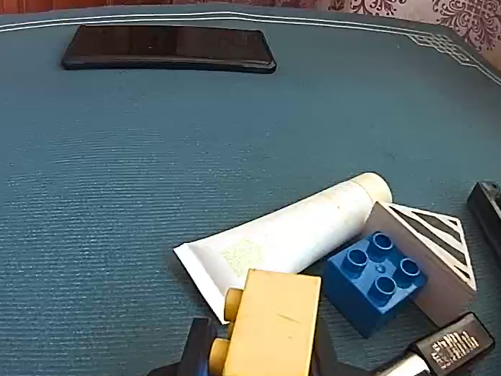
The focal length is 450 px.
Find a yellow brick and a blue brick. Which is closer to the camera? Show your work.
Yellow brick: pixel (271, 338), depth ≈ 10.1 cm
Blue brick: pixel (377, 281), depth ≈ 16.2 cm
Depths: 10.1 < 16.2
Answer: yellow brick
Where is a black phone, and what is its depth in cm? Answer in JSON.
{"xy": [168, 49], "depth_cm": 32.1}
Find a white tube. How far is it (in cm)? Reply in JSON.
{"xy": [294, 237], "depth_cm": 17.9}
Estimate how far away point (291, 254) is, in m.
0.178
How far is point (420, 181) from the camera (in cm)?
25.2
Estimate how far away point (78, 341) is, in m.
0.149
